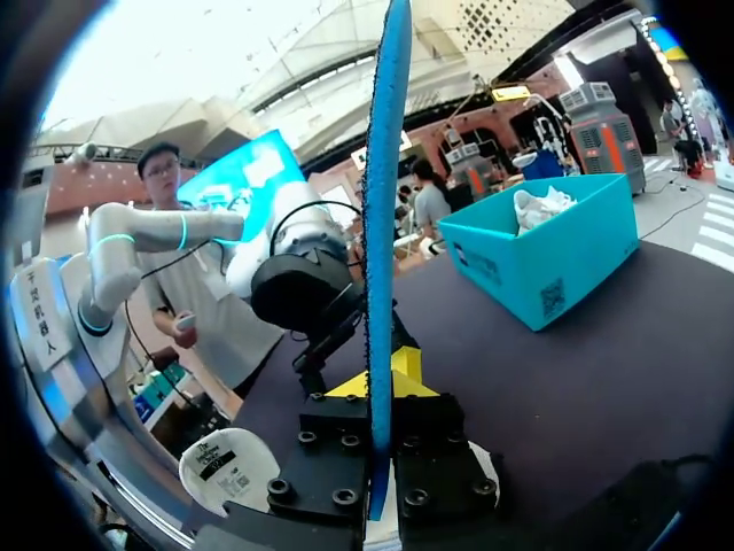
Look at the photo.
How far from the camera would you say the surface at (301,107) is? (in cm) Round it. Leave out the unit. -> 447
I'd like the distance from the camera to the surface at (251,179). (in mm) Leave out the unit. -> 1247
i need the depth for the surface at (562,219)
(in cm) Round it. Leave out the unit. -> 23
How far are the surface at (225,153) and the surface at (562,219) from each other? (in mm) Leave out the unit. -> 6459
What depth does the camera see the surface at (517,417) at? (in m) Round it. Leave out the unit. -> 0.19
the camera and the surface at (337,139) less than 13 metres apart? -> yes
